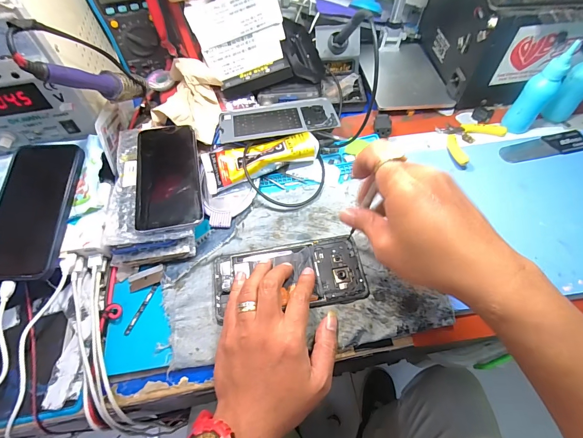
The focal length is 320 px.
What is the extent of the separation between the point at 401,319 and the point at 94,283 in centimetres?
33.2

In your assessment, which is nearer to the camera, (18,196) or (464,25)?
(18,196)

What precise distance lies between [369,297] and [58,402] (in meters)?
0.321

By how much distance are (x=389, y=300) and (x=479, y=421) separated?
330 mm

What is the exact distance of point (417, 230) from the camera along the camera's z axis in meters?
0.227

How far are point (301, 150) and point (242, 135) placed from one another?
84mm

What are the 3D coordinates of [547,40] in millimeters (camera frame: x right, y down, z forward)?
(312, -217, 386)

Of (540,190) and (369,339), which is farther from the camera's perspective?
(540,190)

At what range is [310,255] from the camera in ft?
1.174

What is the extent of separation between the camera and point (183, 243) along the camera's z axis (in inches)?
14.18

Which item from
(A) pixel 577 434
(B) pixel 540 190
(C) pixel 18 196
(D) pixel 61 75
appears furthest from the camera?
(B) pixel 540 190

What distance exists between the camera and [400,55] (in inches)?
21.11

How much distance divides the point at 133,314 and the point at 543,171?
52.1 centimetres

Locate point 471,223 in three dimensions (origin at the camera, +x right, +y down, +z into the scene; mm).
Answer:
(128, 3, 226)

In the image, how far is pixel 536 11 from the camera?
35.6 cm

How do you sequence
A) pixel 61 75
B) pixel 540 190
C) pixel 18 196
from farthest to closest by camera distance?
pixel 540 190 → pixel 18 196 → pixel 61 75

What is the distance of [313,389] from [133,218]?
0.846 feet

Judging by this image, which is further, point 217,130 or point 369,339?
point 217,130

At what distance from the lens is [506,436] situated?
0.492 m

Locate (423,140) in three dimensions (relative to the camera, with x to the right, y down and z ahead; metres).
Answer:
(0.185, -0.110, 0.445)

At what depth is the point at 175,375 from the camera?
31.4 cm

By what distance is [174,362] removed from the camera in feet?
1.016

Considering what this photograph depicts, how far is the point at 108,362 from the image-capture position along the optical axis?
31.9cm
